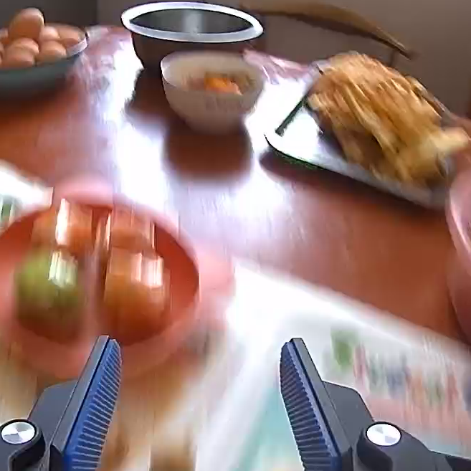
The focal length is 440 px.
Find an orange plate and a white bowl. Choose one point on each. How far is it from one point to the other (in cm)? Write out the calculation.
Orange plate: pixel (190, 284), depth ≈ 27.7 cm
White bowl: pixel (213, 112), depth ≈ 42.9 cm
Offset across the image ≈ 15.7 cm
Depth offset = 42.9 - 27.7 = 15.2 cm
Total distance = √(offset across the image² + depth offset²) = √(15.7² + 15.2²) = 21.9 cm
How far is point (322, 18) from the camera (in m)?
1.094
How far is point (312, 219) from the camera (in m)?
0.371
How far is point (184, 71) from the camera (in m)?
0.481
